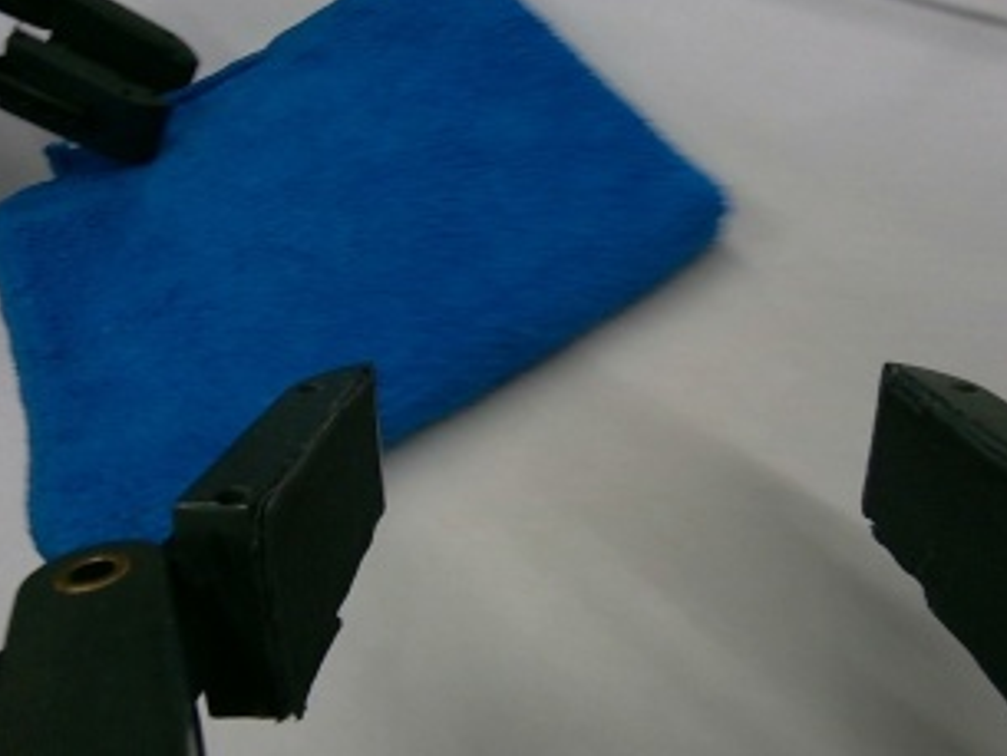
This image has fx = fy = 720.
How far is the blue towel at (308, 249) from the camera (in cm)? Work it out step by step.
True span ≈ 17.7 cm
Edge pixels: (28, 411), (600, 81)
Span in the image = √((600 − 28)² + (411 − 81)²) = 660 px
Distance from the camera = focal length × true span ÷ span in the image = 720 × 17.7 ÷ 660 = 19.3 cm
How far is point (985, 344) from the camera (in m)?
0.138
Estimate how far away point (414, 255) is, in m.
0.184
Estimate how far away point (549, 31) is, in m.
0.219
